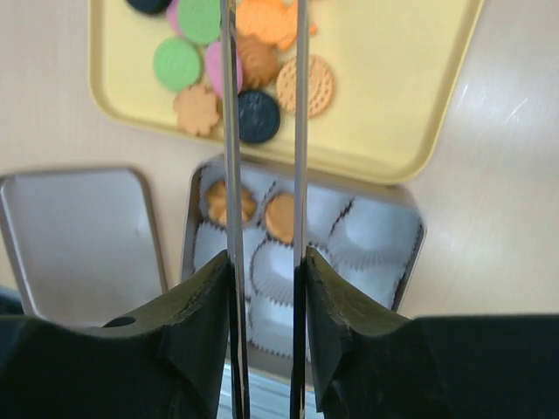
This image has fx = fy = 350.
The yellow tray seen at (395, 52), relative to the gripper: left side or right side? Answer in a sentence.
Measured against the claw, the yellow tray seen at (395, 52) lies right.

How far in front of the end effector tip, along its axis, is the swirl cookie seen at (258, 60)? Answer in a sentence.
In the gripper's forward direction, the gap from the tips to the swirl cookie seen at (258, 60) measures 18.7 centimeters.

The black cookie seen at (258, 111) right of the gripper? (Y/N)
N

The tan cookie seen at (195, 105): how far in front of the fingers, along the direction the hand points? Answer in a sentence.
Moving straight along its axis, the tool tip reaches the level of the tan cookie seen at (195, 105) after 18.4 centimeters.

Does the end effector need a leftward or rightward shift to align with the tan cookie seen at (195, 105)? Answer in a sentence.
Compared with the jaws, the tan cookie seen at (195, 105) is off to the left.

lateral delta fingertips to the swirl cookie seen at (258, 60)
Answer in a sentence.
Lining my fingers up with the swirl cookie seen at (258, 60) takes a sideways move of 1.1 centimeters to the left.

